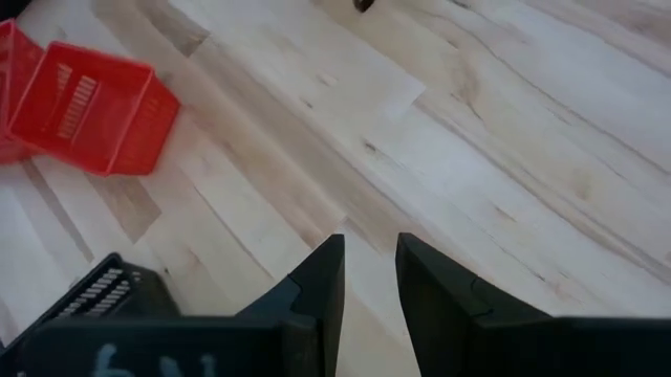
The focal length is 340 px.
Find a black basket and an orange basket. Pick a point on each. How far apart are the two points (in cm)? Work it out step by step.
Black basket: at (133, 289), depth ~ 28.3 cm
Orange basket: at (96, 113), depth ~ 40.1 cm
Offset in the image plane ~ 20.9 cm
Depth offset = 40.1 - 28.3 = 11.8 cm
Total distance = sqrt(offset in the image plane**2 + depth offset**2) = sqrt(20.9**2 + 11.8**2) = 24.0 cm
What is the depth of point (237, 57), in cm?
36.5
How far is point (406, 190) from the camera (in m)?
0.287
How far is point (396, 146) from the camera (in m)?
0.297
